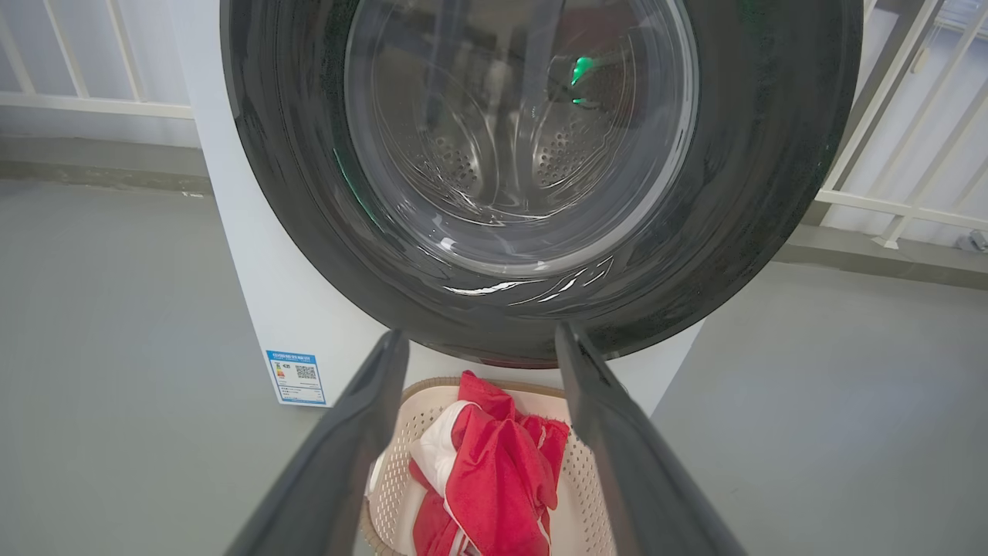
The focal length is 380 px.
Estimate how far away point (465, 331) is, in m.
0.415
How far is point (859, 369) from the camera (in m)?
0.791
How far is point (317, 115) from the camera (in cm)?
32.8
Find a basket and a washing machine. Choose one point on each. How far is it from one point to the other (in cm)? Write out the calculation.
Basket: pixel (392, 500), depth ≈ 41.9 cm
Washing machine: pixel (505, 167), depth ≈ 38.5 cm
Gap in the image plane ≈ 38.4 cm
Depth gap = 41.9 − 38.5 = 3.4 cm
Straight-line distance = √(gap in the image plane² + depth gap²) = √(38.4² + 3.4²) = 38.6 cm
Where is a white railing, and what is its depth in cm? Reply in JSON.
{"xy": [135, 106], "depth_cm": 103.0}
